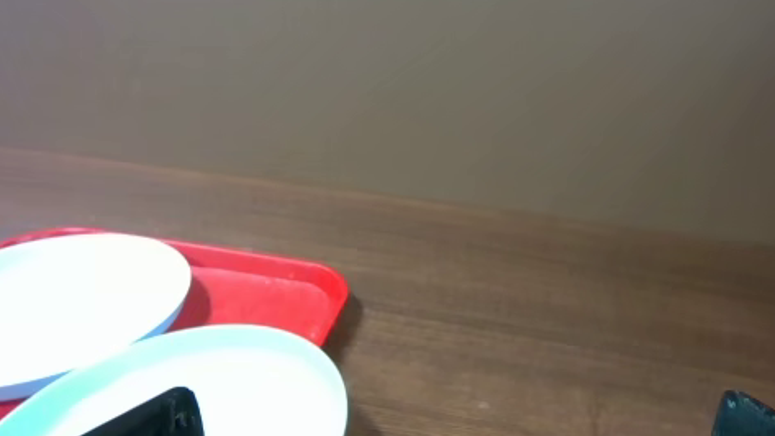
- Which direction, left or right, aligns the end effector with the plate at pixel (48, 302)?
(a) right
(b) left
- b
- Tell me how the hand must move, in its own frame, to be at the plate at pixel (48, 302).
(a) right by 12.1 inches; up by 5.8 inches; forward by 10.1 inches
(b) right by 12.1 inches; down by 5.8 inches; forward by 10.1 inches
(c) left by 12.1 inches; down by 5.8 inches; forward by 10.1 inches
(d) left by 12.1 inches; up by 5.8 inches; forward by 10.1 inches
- c
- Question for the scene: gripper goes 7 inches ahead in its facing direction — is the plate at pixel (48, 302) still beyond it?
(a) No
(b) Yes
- b
